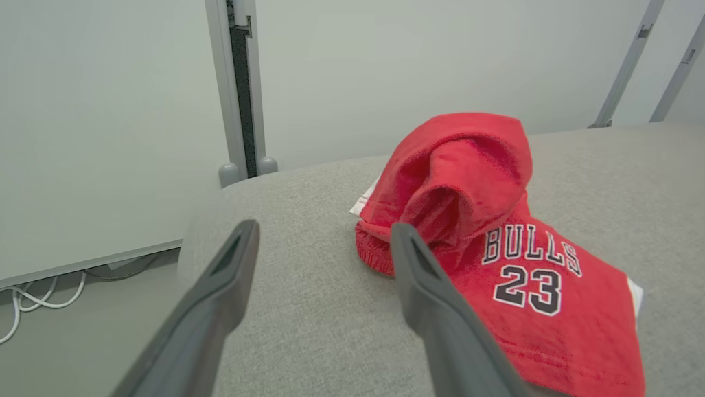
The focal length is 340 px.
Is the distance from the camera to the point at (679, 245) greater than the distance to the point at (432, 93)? No
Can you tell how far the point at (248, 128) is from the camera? ~652 millimetres
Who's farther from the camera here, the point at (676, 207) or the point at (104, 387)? The point at (104, 387)
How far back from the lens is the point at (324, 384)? ~194 millimetres
